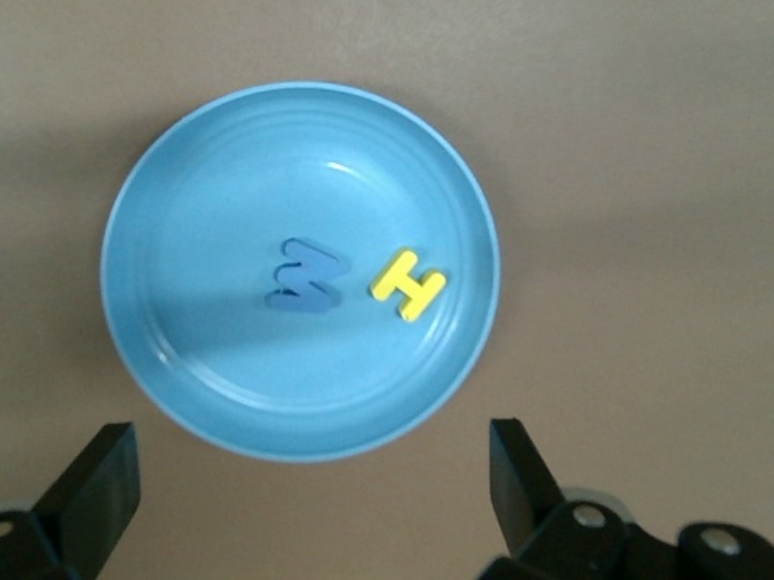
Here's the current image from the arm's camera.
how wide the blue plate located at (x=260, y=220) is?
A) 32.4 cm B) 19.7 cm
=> B
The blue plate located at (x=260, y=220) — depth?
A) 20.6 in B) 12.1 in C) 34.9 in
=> B
